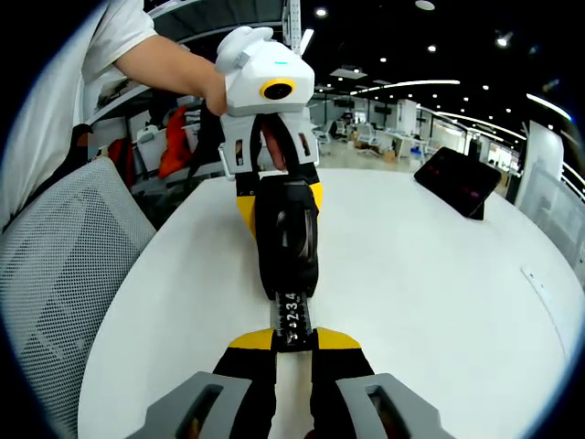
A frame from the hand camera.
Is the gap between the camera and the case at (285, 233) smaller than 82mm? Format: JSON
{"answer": false}
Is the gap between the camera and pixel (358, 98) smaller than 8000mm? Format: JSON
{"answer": true}
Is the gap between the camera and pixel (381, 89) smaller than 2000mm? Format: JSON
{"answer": false}
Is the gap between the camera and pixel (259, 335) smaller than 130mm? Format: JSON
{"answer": true}
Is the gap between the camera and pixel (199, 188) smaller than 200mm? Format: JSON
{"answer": false}
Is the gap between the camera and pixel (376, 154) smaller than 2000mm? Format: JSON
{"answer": false}
